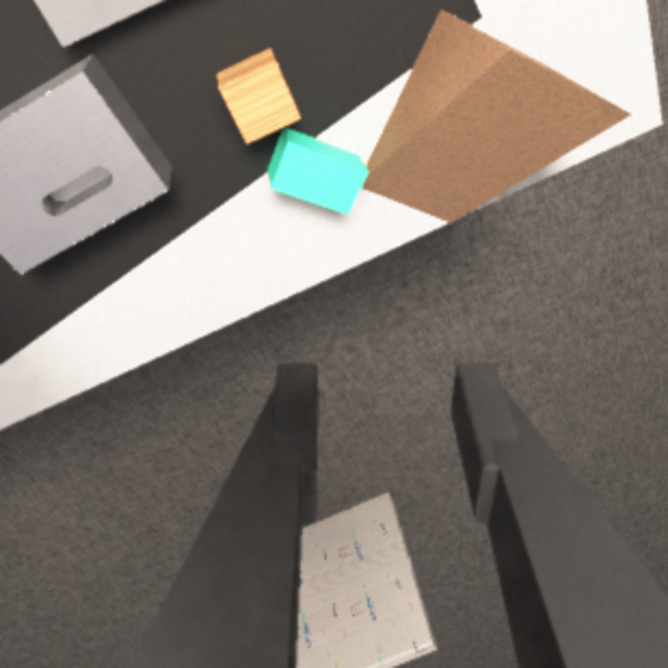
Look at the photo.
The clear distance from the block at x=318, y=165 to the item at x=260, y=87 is 1 centimetre.
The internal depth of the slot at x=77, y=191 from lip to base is 2 centimetres.
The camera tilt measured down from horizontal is 55 degrees.
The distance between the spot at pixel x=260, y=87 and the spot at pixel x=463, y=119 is 12 centimetres.
